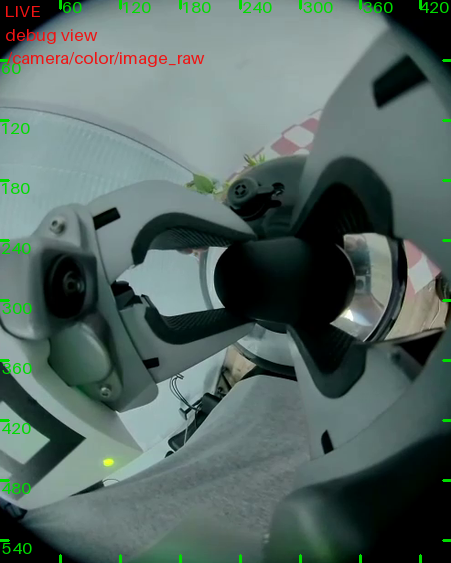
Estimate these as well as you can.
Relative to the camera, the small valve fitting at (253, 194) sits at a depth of 99 millimetres.
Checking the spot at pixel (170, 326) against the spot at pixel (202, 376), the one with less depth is the spot at pixel (170, 326).
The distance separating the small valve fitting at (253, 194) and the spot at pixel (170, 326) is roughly 121 millimetres.
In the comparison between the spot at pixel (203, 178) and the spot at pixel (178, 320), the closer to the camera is the spot at pixel (178, 320).
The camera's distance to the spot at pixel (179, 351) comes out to 88 millimetres.
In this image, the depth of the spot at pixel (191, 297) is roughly 738 millimetres.
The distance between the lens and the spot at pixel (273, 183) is 100 millimetres.
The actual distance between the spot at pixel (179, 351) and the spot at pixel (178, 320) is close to 28 millimetres.
